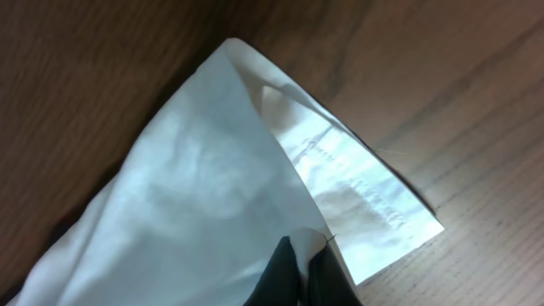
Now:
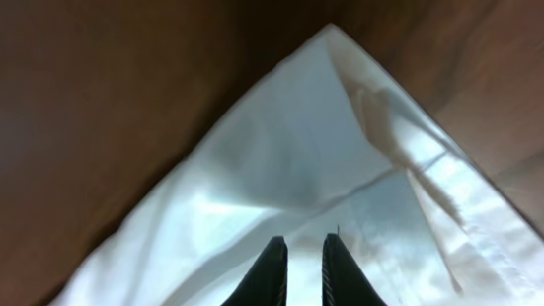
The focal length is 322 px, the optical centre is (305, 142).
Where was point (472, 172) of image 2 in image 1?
[355, 139]
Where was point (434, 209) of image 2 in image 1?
[333, 168]
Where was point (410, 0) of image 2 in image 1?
[303, 21]
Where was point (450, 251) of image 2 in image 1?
[346, 198]
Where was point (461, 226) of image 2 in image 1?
[352, 179]
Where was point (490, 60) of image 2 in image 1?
[358, 62]
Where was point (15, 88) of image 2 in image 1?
out of view
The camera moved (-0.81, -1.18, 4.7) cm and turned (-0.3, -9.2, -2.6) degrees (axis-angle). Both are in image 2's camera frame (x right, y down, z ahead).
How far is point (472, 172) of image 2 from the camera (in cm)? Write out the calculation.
Match in image 1: (355, 139)
Lens distortion: small
Corrected for the turn = (355, 139) rotated by (0.3, 9.2, 2.6) degrees = (410, 141)
Disparity in x = 410 - 472 = -62 px
Pixels from centre = 410 - 305 = 105 px
Depth = (focal length * move right - pixels from centre * move ahead) / disparity = (322 * (-0.81) - 105 * 4.7) / (-62) = (-260.82 - 493.5) / (-62) = -754.32 / (-62) = 12.2 cm
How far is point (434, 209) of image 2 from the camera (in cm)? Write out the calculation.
Match in image 1: (333, 168)
Lens distortion: small
Corrected for the turn = (333, 168) rotated by (0.3, 9.2, 2.6) degrees = (385, 169)
Disparity in x = 385 - 434 = -49 px
Pixels from centre = 385 - 305 = 80 px
Depth = (focal length * move right - pixels from centre * move ahead) / disparity = (322 * (-0.81) - 80 * 4.7) / (-49) = (-260.82 - 376) / (-49) = -636.82 / (-49) = 13.0 cm
